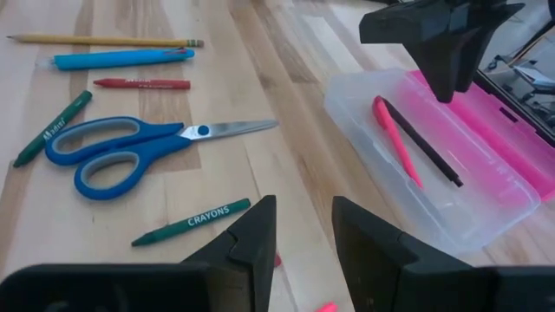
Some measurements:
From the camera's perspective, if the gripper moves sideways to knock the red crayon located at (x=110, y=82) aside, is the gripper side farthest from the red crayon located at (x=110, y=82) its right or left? right
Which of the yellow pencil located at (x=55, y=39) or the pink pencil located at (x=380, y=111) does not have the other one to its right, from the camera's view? the pink pencil
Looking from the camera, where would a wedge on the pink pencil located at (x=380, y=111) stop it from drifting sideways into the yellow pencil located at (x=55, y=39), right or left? left
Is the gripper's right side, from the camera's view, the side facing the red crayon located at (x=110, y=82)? no
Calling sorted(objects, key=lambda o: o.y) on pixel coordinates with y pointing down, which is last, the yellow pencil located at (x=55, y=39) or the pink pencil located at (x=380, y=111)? the pink pencil
